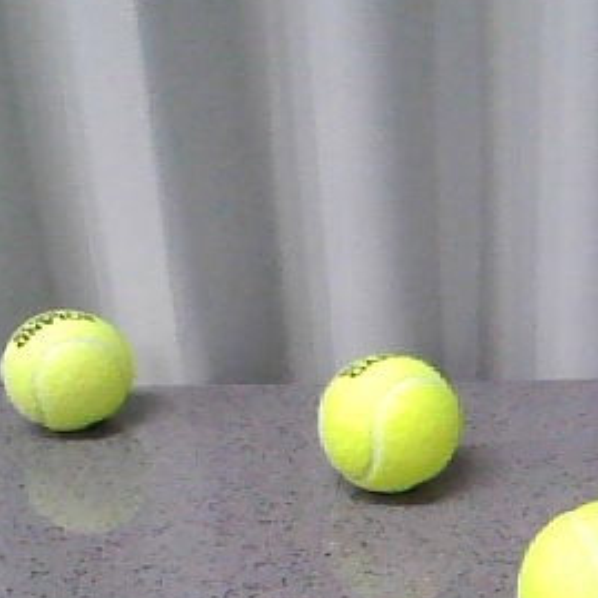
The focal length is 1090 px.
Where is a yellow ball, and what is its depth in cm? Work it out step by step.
Pixel: (390, 412)
Edge pixels: (340, 372), (439, 471)
Size in the image = sqrt((439 - 340)^2 + (471 - 372)^2) = 140 px
True size: about 6.7 cm
Distance = focal length * true size / size in the image = 1090 * 6.7 / 140 = 52.2 cm
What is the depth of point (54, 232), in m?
0.678
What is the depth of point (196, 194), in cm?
64.5
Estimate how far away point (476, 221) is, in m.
0.666
